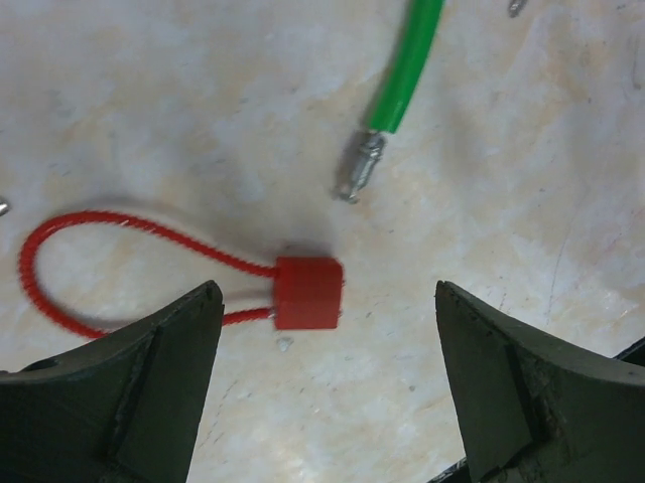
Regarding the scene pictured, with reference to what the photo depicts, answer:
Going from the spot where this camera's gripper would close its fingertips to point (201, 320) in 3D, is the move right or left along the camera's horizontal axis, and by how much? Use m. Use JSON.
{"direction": "left", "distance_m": 0.041}

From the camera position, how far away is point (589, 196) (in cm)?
22.7

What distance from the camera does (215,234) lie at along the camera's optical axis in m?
0.179

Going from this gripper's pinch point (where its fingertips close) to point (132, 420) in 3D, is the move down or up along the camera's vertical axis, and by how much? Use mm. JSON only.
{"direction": "down", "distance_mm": 19}

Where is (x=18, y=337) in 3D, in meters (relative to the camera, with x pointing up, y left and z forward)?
(-0.042, 0.137, 0.173)

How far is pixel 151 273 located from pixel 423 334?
151mm

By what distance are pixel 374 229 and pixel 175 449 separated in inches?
5.11

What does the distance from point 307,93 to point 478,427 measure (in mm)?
139

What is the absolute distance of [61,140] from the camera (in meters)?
0.152

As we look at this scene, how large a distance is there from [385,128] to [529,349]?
117 mm

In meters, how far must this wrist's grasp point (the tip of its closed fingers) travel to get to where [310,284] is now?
0.034

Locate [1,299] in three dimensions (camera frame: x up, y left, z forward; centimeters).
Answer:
(-2.4, 13.9, 16.6)

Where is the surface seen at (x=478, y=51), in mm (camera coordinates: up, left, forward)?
(88, -70, 181)

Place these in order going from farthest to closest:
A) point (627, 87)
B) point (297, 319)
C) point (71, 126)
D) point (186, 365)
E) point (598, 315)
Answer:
point (598, 315) → point (627, 87) → point (297, 319) → point (71, 126) → point (186, 365)

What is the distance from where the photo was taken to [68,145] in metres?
0.153

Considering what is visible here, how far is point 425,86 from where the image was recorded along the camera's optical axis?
18.0cm

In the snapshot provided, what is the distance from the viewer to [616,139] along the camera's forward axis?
21.7 centimetres

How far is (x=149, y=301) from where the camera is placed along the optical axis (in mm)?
182

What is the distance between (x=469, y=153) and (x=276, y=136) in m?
0.097

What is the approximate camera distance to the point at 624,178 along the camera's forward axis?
0.228 metres

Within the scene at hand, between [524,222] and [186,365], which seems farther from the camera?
[524,222]

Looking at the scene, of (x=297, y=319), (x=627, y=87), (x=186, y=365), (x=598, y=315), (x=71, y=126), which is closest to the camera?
(x=186, y=365)

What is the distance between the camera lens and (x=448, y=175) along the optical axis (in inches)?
7.83

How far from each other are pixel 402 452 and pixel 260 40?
0.257m

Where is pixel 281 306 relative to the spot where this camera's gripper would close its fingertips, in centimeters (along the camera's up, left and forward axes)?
(-1.0, 2.2, 3.2)

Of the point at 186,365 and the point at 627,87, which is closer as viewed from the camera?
the point at 186,365

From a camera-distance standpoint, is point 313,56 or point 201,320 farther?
point 313,56
